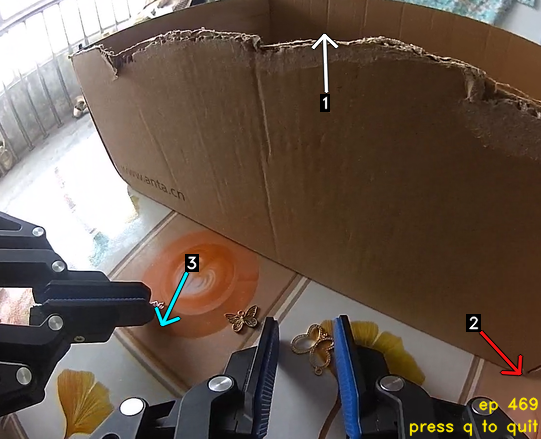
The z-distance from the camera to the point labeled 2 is 0.088 meters.
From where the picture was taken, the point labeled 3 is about 0.136 meters away.
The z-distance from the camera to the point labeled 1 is 0.256 meters.
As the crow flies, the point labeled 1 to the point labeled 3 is 0.285 meters.
